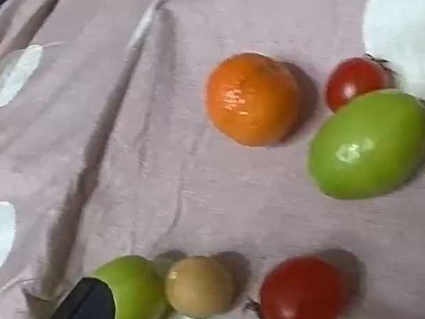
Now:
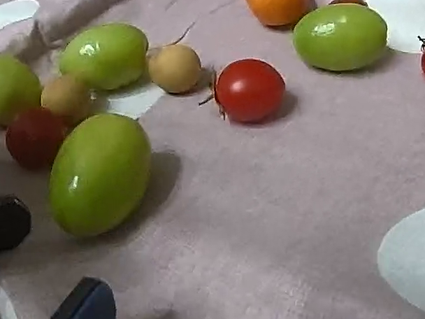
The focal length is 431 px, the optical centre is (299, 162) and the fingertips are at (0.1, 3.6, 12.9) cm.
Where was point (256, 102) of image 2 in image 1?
[319, 310]
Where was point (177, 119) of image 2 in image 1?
out of view
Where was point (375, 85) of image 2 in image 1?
out of view
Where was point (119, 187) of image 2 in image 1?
out of view
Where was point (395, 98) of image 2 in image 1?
out of view
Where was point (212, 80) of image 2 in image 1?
[249, 276]
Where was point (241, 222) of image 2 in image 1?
out of view
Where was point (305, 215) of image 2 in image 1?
out of view
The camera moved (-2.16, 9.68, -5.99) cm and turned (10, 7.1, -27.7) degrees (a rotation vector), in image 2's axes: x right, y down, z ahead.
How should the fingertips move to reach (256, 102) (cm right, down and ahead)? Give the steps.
Same point in image 1: (319, 310)
Lens distortion: small
Without the rotation = (319, 310) rotated by (-10, -7.1, 27.7) degrees = (170, 378)
Shift in y = 378 − 102 = 276 px
Pixels from centre = 378 − 162 = 216 px
Depth = (focal length × move down − pixels from centre × move ahead) / shift = (431 × 9.68 − 216 × (-5.99)) / 276 = (4172.08 − (-1293.84)) / 276 = 5465.92 / 276 = 19.8 cm
Right of the camera = (x − centre x) × depth / focal length = (256 − 299) × 19.8 / 431 = -2.0 cm
Down from the camera = (y − centre y) × depth / focal length = (102 − 162) × 19.8 / 431 = -2.8 cm
Offset = (right, down, depth) − fingertips = (-2.0, -2.8, 19.8) − (0.1, 3.6, 12.9) = (-2.1, -6.4, 6.9) cm
Would closing now pinch that exact spot? no
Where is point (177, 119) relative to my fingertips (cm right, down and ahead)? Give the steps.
Same point in image 1: out of view, so can't triangulate
Estimated depth ≈ 19.9 cm
Right of the camera ≈ -5.8 cm
Down from the camera ≈ -2.0 cm
Offset = (right, down, depth) − fingertips = (-5.8, -2.0, 19.9) − (0.1, 3.6, 12.9) = (-5.9, -5.6, 7.0) cm
Would closing now pinch that exact spot? no
